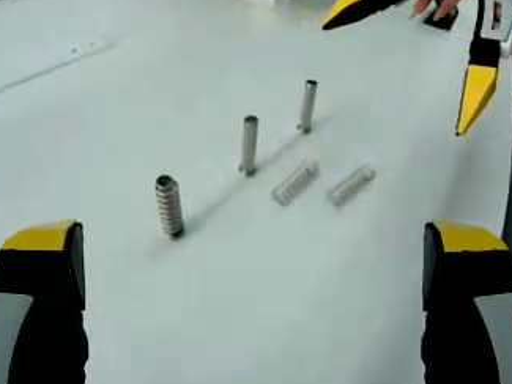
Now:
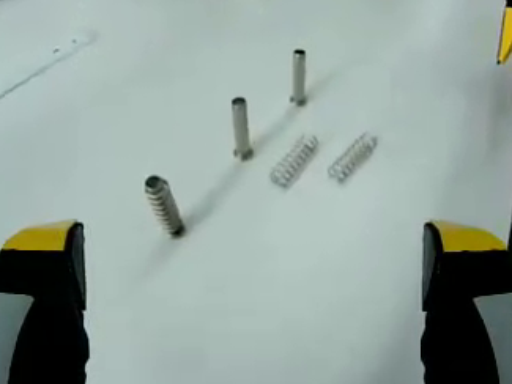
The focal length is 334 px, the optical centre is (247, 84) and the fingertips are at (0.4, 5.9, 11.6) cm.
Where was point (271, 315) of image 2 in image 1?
[263, 322]
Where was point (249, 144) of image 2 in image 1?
[255, 161]
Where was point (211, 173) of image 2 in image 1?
[215, 184]
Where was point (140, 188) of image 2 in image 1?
[149, 186]
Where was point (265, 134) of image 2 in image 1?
[270, 155]
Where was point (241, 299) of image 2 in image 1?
[235, 305]
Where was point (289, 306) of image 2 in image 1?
[280, 315]
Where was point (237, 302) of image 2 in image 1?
[230, 307]
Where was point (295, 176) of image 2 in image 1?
[295, 196]
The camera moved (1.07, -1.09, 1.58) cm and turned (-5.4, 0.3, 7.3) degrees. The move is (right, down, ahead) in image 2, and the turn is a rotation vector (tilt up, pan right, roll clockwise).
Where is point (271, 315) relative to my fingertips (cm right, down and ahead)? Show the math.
Match in image 1: (263, 322)
Lens distortion: significant, but it mostly cancels in the depth
Corrected for the turn = (263, 322) rotated by (5.4, -0.3, -7.3) degrees = (287, 274)
Parallax in y = 274 - 315 = -41 px
Pixels from centre = 274 - 84 = 190 px
Depth = (focal length * move down - pixels from centre * move ahead) / parallax = (334 * (-1.09) - 190 * 1.58) / (-41) = (-364.06 - 300.2) / (-41) = -664.26 / (-41) = 16.2 cm
Right of the camera: about 1.4 cm
Down from the camera: about 13.7 cm
Offset = (right, down, depth) - fingertips = (1.4, 13.7, 16.2) - (0.4, 5.9, 11.6) = (1.0, 7.8, 4.6) cm
Between the fingers? no
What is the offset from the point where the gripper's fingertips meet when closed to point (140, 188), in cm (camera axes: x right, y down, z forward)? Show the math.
Match in image 1: (149, 186)
Lens distortion: too large to triangulate
Estimated depth: about 25.8 cm
Right of the camera: about -8.8 cm
Down from the camera: about 8.7 cm
Offset = (right, down, depth) - fingertips = (-8.8, 8.7, 25.8) - (0.4, 5.9, 11.6) = (-9.2, 2.8, 14.2) cm
Between the fingers? no
